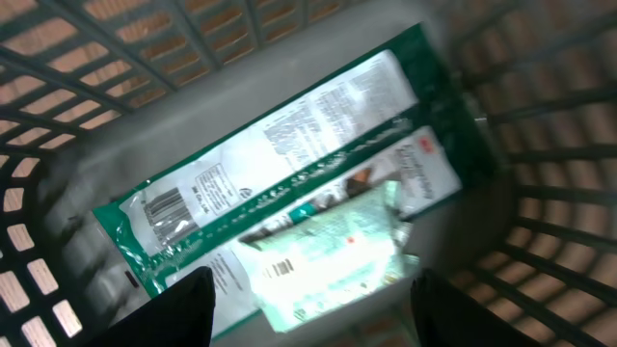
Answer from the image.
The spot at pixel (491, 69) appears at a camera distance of 22.6 centimeters.
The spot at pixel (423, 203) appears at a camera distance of 25.2 centimeters.
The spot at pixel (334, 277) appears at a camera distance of 24.5 centimeters.
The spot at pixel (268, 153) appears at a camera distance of 24.3 centimeters.
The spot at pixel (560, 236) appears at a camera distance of 21.2 centimeters.
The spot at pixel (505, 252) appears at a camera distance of 23.7 centimeters.
